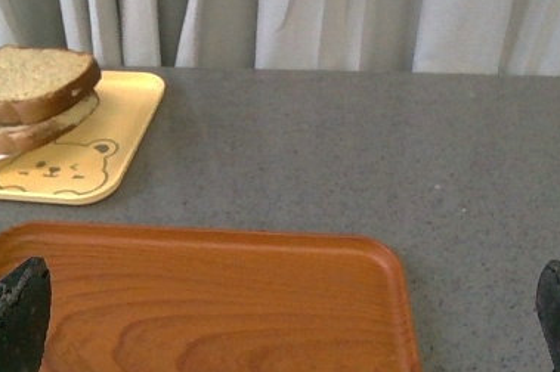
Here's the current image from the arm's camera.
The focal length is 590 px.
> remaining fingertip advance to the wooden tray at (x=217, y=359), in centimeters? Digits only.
17.4
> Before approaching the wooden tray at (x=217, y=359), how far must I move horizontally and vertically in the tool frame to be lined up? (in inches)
left by 1.0, down by 9.1
